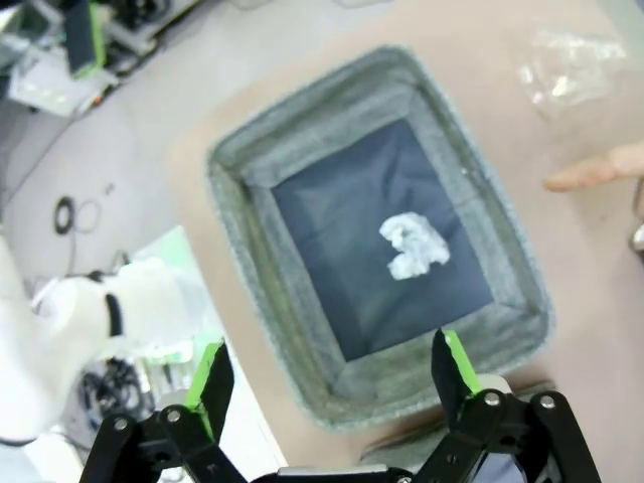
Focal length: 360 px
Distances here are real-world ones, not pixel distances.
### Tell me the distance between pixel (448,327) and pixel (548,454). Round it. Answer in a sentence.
Pixel (548,454) lies at a distance from pixel (448,327) of about 27 cm.

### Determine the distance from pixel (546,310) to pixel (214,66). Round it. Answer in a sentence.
A string stretched from pixel (546,310) to pixel (214,66) would measure 167 cm.

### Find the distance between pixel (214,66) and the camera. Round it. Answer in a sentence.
Pixel (214,66) appears at a camera distance of 150 cm.

